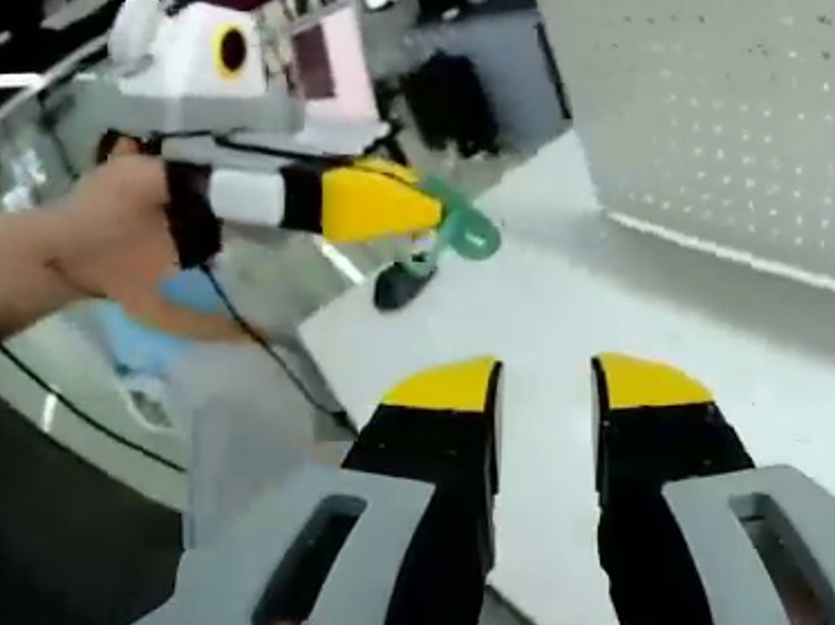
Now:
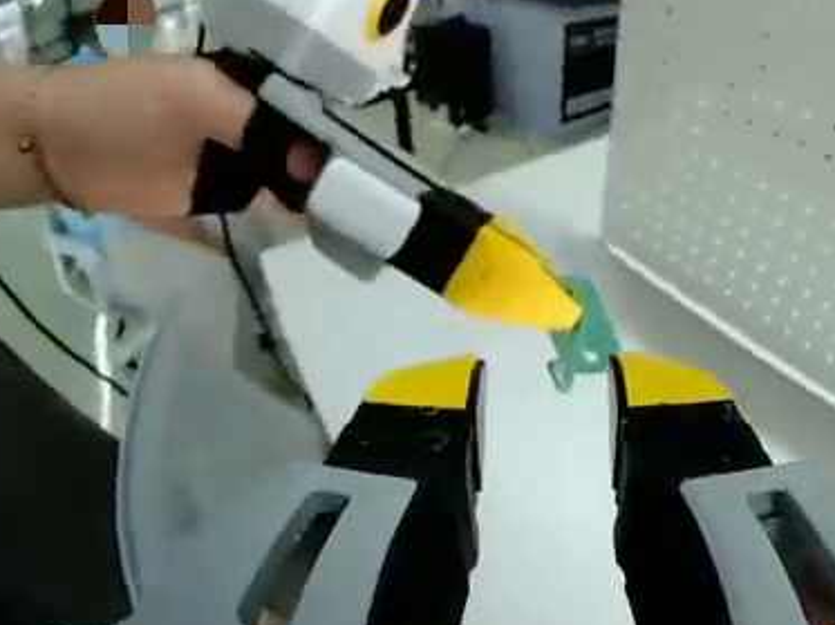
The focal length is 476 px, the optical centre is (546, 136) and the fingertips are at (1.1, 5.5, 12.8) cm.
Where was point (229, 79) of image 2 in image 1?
[146, 156]
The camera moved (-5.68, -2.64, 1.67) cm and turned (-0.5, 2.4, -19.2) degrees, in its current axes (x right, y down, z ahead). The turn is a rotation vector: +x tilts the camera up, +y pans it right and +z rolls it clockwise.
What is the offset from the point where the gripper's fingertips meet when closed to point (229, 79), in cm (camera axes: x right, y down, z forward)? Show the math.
Match in image 1: (146, 156)
Lens distortion: too large to triangulate
Depth ~ 13.8 cm
Right of the camera ~ -11.0 cm
Down from the camera ~ -2.0 cm
From the fingertips = (right, down, depth) - fingertips = (-11.0, -2.0, 13.8) - (1.1, 5.5, 12.8) = (-12.1, -7.5, 1.0) cm
Would the fingertips close on that exact spot? no
